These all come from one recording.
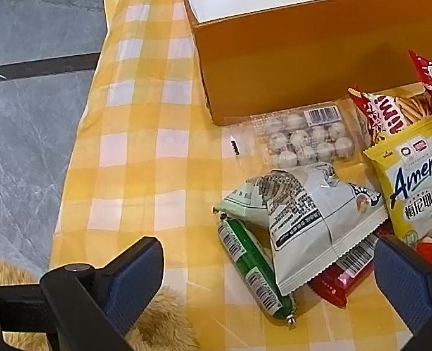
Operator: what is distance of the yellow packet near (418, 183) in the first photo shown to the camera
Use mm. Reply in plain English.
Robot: About 307 millimetres.
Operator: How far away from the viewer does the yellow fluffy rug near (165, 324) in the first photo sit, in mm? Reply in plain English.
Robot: Roughly 292 millimetres from the viewpoint.
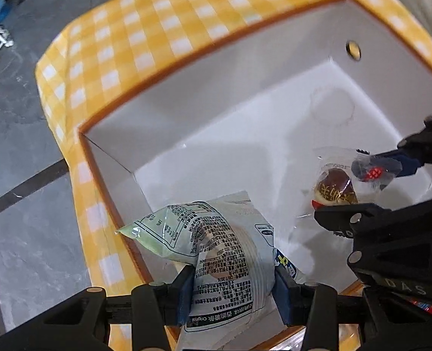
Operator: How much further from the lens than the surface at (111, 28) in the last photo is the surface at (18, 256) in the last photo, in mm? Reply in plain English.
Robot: That's about 343 millimetres.
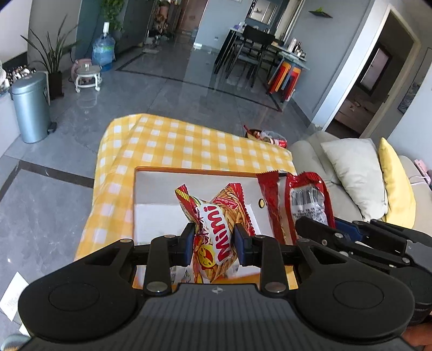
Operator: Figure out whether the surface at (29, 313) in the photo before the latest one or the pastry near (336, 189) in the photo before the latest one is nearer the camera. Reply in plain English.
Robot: The pastry near (336, 189) in the photo before the latest one.
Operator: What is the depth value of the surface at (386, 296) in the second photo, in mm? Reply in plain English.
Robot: The camera is 79 millimetres from the surface at (386, 296) in the second photo.
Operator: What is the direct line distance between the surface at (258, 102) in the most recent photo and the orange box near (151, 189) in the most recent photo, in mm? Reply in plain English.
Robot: About 2265 millimetres apart.
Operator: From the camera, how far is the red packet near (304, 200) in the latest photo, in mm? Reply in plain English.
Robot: I'd say 172 millimetres.
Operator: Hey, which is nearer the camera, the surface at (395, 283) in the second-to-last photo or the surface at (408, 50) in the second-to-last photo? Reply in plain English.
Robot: The surface at (395, 283) in the second-to-last photo, I think.
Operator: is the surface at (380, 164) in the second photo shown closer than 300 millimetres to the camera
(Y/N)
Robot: Y
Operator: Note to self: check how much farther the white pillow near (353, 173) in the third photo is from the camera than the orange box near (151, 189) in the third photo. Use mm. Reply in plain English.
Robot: Approximately 311 millimetres.
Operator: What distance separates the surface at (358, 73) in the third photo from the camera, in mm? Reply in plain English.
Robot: It's roughly 1663 millimetres from the lens.
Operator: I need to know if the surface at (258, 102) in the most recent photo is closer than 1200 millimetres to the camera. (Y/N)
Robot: N
